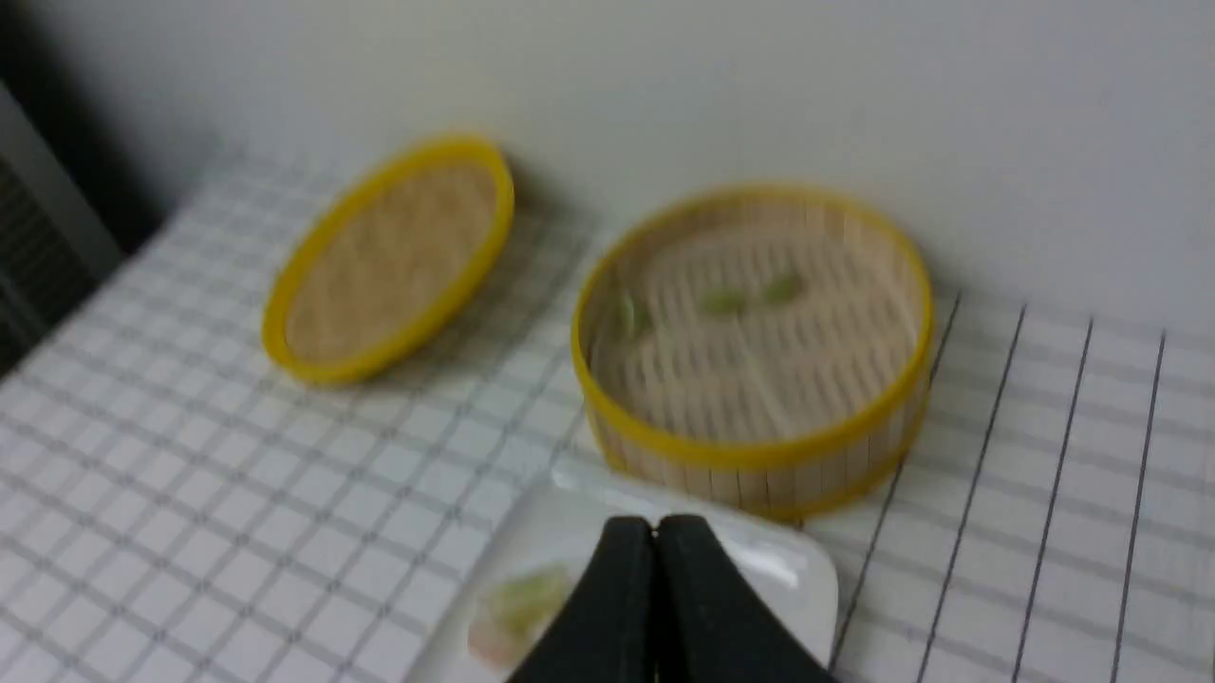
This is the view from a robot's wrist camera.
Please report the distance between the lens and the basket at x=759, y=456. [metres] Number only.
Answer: 0.539
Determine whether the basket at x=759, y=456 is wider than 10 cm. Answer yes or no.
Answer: yes
